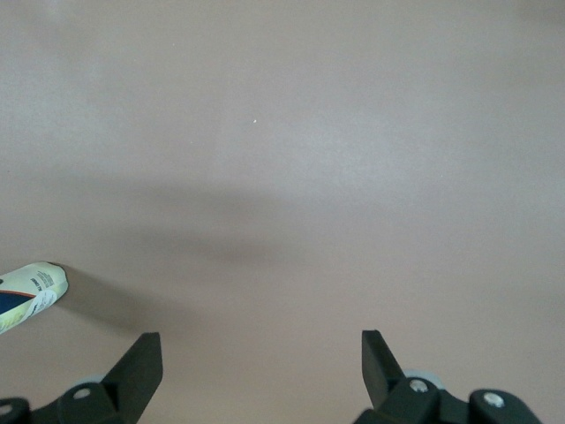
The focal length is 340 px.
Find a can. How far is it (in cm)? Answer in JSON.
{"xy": [32, 287], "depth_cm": 49.3}
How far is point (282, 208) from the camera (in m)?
0.56
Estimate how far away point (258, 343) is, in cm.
58.9
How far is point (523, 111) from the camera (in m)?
0.54
